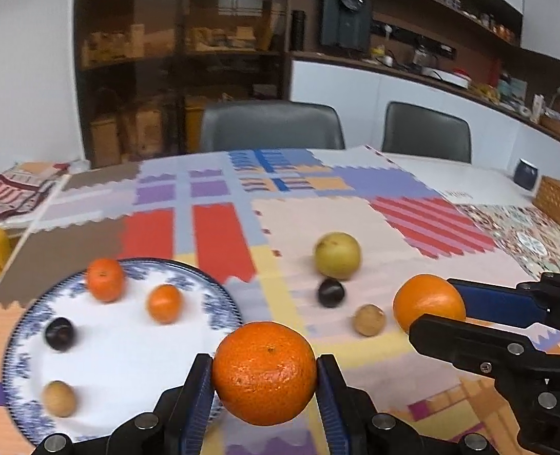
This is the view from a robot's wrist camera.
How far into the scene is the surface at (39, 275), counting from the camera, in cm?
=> approximately 28.9 cm
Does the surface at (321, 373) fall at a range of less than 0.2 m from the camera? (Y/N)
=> Y
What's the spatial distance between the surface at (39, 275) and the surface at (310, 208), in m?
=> approximately 0.377 m
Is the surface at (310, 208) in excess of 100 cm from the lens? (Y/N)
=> N
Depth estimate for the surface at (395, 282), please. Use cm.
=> approximately 32.9 cm
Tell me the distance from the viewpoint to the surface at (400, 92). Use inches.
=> approximately 49.3 in
